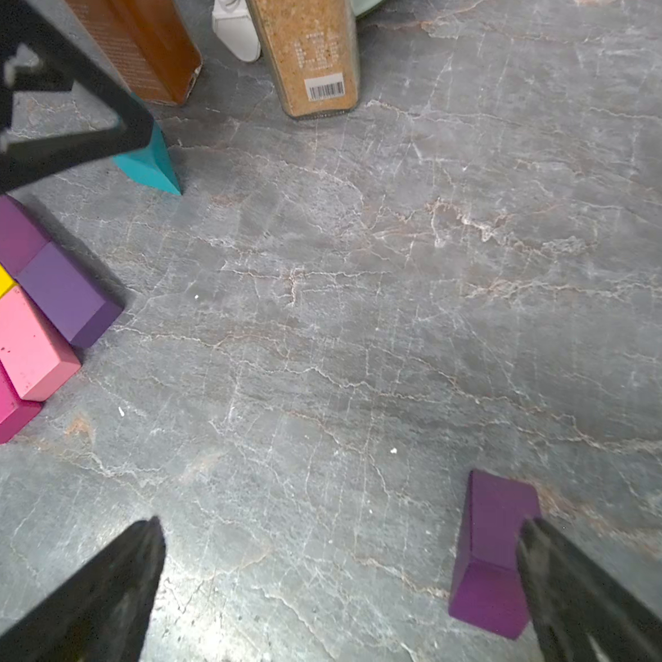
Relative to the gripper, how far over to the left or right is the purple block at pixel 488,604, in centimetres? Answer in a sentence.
The left/right displacement of the purple block at pixel 488,604 relative to the tool tip is 5.9 centimetres to the right.

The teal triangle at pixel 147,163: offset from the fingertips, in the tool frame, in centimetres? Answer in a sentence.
It's 11.7 centimetres to the left, 6.7 centimetres up and 17.7 centimetres forward.

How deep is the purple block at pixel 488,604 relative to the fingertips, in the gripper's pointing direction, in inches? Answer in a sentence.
Counting only the direction the gripper points, the purple block at pixel 488,604 is ahead of the jaw tips by 1.0 inches.

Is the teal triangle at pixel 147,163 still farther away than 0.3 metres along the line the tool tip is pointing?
No

